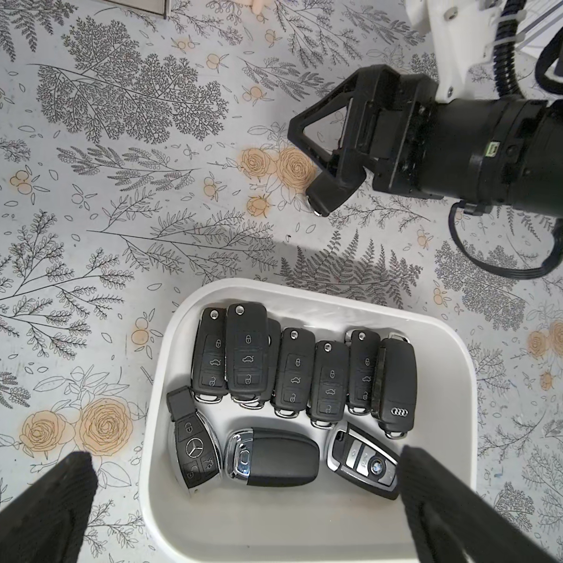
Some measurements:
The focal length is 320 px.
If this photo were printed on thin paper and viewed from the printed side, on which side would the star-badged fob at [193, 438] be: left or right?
left
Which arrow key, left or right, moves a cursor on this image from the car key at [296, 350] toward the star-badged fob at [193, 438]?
left
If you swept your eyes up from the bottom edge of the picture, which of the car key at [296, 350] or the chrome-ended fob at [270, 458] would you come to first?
the chrome-ended fob
